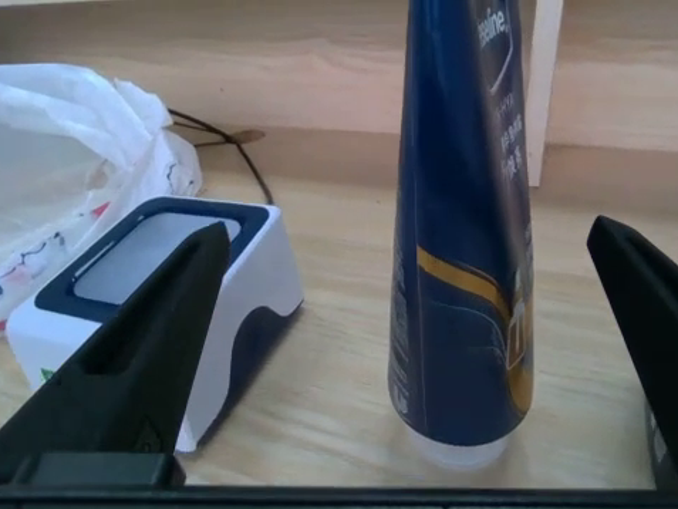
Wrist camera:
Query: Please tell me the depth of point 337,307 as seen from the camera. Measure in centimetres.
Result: 29.2 centimetres.
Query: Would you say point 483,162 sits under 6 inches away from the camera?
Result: Yes.
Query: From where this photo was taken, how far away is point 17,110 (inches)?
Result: 17.5 inches.
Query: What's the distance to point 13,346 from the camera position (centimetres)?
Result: 22.4 centimetres.
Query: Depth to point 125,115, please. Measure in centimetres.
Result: 44.1 centimetres.
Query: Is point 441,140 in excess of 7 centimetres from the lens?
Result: Yes.
